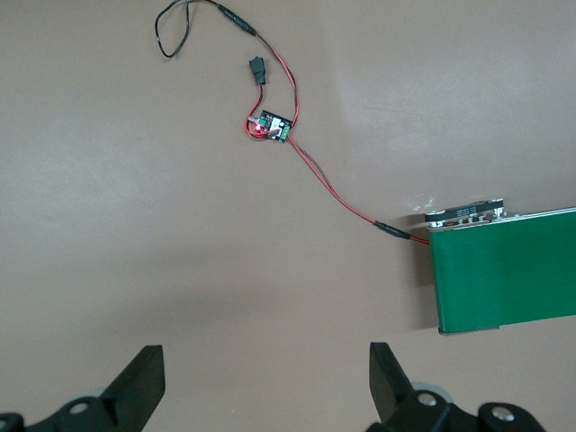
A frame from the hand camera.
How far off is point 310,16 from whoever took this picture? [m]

Along the camera's viewing axis, point 310,16 is 0.516 metres out.

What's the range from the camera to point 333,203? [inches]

From the lens, point 333,203 is about 21.6 inches away.

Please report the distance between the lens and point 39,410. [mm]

The depth of point 39,410 is 604 millimetres.

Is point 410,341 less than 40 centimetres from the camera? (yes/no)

no

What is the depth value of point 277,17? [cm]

The camera is separated from point 277,17 by 51.8 centimetres.

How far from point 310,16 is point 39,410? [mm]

In the real scene, point 39,410 and point 310,16 are separated by 794 millimetres, point to point.

